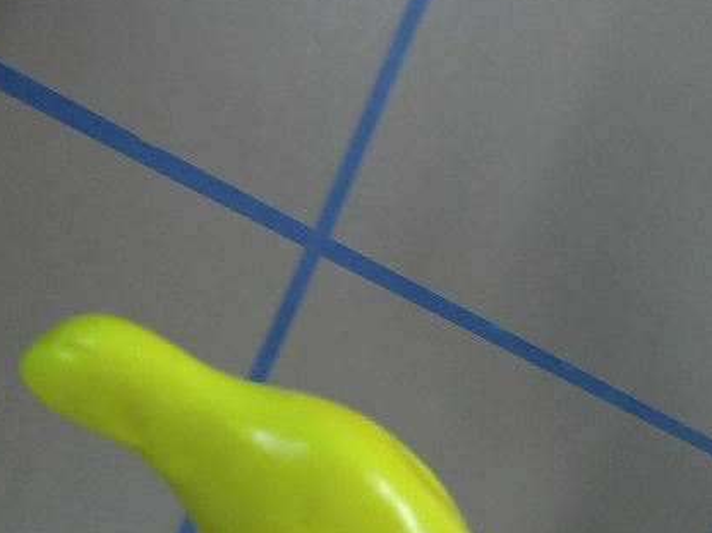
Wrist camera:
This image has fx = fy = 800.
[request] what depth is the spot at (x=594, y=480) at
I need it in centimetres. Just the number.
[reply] 51.9
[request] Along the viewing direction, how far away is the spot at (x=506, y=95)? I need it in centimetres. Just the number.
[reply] 43.8
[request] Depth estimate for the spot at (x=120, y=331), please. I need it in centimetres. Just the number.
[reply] 16.9
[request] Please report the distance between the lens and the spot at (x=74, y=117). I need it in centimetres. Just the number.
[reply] 33.1
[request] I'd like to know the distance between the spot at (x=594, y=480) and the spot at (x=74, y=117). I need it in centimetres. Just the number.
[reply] 38.7
